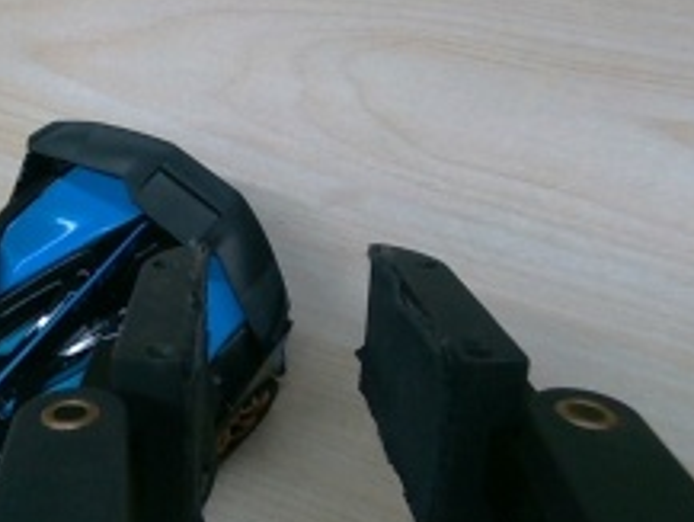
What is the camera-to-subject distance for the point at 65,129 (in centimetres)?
13.6

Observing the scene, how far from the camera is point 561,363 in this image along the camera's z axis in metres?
0.147

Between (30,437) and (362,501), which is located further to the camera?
(362,501)

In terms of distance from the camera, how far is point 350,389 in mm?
147

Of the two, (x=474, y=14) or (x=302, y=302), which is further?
(x=474, y=14)

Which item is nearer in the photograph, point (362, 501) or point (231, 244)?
point (231, 244)

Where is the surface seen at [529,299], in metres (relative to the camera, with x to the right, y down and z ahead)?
(0.037, 0.008, 0.152)

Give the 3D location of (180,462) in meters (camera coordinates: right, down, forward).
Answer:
(-0.018, 0.021, 0.072)

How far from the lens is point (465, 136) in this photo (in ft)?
0.547

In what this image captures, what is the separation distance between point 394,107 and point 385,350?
0.292 feet

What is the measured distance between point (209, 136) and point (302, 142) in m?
0.024

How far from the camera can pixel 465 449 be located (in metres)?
0.078

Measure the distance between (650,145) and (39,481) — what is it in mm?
147

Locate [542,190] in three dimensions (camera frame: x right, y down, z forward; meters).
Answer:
(0.042, -0.015, 0.161)

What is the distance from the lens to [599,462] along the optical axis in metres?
0.068

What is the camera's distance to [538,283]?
6.05 inches

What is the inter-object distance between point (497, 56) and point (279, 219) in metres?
0.066

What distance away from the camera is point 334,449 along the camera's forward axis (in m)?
0.143

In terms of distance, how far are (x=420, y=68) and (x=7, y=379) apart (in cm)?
11.8

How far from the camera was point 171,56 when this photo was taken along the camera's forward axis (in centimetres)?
18.0

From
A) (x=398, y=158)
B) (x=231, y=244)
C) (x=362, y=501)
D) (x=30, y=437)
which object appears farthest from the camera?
(x=398, y=158)

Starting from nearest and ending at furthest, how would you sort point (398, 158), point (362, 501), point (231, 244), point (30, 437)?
point (30, 437), point (231, 244), point (362, 501), point (398, 158)

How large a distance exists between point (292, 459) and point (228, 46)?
106 millimetres
